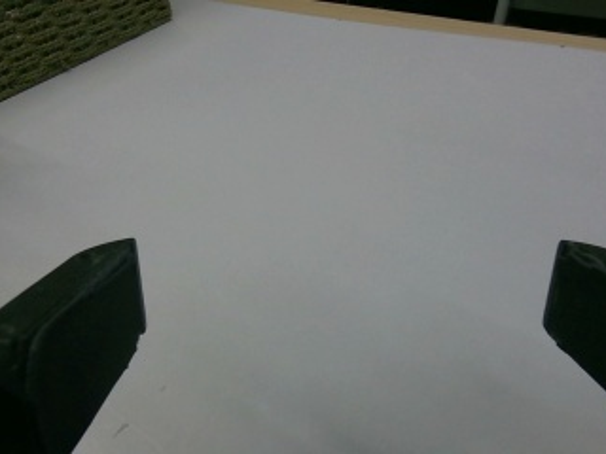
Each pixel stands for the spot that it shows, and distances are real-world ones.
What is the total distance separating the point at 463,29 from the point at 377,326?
377 millimetres

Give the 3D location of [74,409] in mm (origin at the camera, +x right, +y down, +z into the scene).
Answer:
(-36, 28, 64)

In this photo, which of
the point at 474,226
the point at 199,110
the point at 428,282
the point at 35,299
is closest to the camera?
the point at 35,299

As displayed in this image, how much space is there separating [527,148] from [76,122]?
31.1 centimetres

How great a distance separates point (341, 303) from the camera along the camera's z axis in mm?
172

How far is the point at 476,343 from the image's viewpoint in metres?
0.158

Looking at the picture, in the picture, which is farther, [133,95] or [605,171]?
[133,95]

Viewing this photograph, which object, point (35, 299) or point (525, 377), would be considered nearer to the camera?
point (35, 299)

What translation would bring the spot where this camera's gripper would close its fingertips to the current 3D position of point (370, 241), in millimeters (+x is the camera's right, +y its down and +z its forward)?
(23, 0, 87)

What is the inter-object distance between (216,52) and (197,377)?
0.313m

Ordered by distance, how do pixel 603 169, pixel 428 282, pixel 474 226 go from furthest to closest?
pixel 603 169 > pixel 474 226 > pixel 428 282

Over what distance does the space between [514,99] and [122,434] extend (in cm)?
29.3

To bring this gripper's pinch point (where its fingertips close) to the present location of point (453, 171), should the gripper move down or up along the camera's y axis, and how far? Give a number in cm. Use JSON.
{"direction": "up", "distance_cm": 3.8}

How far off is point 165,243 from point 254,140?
0.318ft

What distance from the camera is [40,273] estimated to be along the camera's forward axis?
0.199 meters

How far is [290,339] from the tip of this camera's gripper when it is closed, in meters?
0.064

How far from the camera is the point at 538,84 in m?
0.288

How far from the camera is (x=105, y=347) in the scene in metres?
0.072

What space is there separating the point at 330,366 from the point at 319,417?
1.9 cm

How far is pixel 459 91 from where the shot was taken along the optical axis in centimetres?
29.1

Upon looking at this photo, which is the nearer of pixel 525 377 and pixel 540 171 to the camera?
pixel 525 377

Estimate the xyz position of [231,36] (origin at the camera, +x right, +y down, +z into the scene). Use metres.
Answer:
(-0.069, -0.186, 0.400)

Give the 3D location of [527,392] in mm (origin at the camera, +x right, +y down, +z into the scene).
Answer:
(79, 59, 144)

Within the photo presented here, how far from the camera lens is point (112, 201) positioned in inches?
9.21

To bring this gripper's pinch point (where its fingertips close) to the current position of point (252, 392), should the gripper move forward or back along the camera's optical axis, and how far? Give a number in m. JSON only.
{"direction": "forward", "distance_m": 0.035}

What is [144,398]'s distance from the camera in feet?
0.490

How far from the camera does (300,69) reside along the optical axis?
13.26 inches
